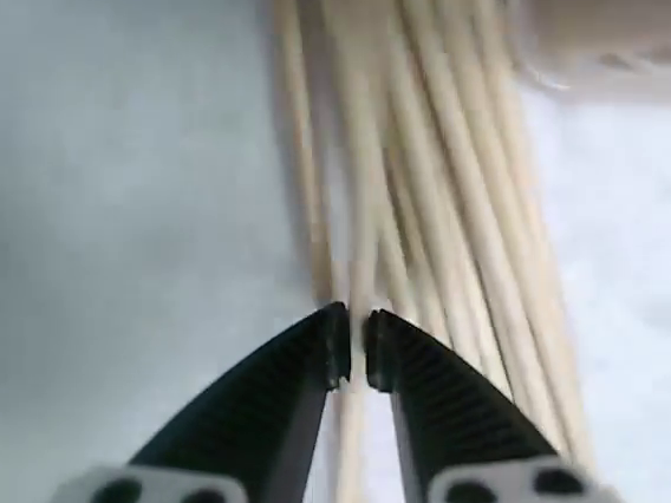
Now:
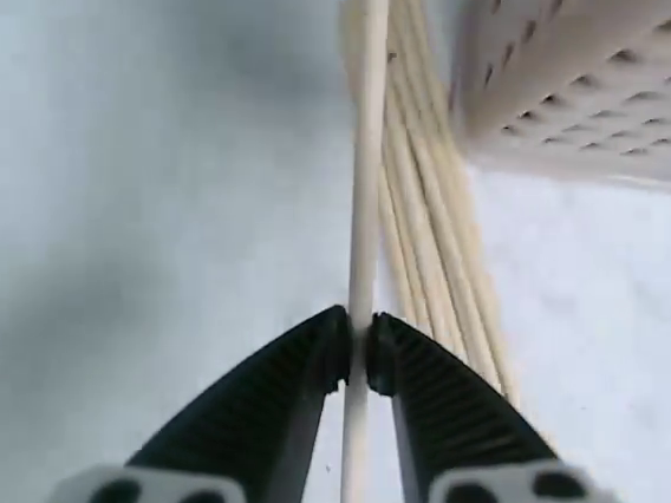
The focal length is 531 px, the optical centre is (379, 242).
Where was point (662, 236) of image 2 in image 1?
out of view
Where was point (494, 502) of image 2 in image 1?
on the gripper
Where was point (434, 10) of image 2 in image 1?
out of view
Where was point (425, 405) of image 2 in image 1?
on the gripper
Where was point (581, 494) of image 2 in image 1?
on the gripper
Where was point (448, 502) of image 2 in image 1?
on the gripper
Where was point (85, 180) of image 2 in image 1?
out of view
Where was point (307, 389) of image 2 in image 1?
on the gripper
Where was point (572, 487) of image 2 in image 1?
on the gripper
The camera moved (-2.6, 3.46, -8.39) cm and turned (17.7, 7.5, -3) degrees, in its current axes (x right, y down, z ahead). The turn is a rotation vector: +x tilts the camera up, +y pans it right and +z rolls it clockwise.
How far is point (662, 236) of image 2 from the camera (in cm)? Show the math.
Match in image 1: out of view, so can't triangulate
Depth ≈ 22.3 cm
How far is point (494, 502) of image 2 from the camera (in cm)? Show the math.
Match in image 1: it moves with the camera, so can't triangulate
Depth ≈ 7.3 cm
